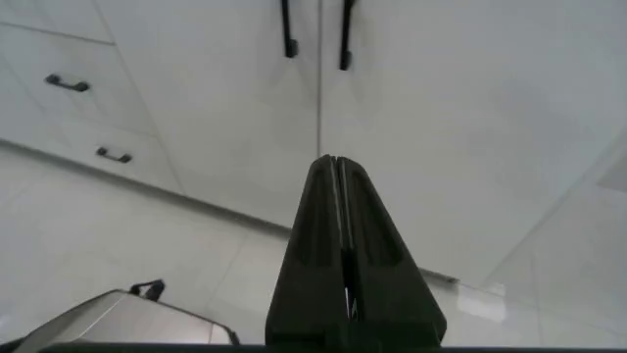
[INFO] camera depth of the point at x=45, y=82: 78.2 centimeters.
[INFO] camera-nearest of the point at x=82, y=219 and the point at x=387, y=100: The point at x=387, y=100.
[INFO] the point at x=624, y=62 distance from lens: 36.4 centimeters.
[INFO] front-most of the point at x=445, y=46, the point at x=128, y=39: The point at x=445, y=46.
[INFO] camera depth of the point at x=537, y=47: 37.9 centimeters.
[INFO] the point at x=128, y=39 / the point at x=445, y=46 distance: 54.2 centimeters.
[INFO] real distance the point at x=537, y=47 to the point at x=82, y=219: 118.5 centimeters.
